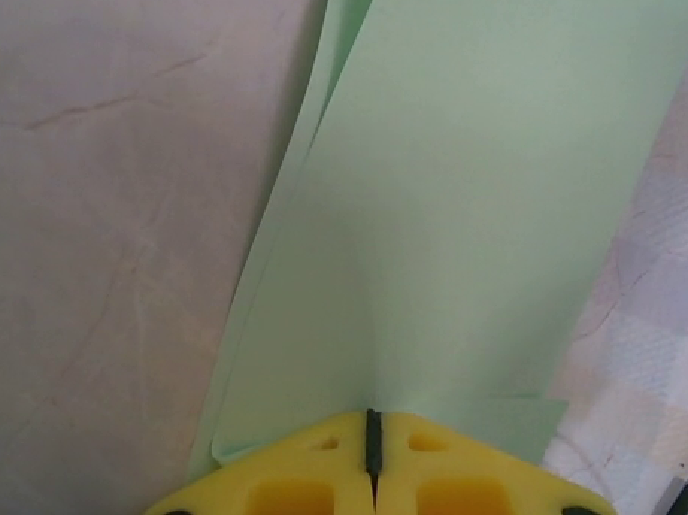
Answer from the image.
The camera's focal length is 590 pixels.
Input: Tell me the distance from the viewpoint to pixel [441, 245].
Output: 3.5 in
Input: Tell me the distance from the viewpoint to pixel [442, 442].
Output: 3.1 in
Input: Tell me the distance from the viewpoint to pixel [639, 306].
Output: 7.7 in
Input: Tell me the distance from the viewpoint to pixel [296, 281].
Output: 2.9 in
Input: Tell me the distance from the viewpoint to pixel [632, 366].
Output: 8.4 in
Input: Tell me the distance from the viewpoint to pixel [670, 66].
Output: 4.6 in
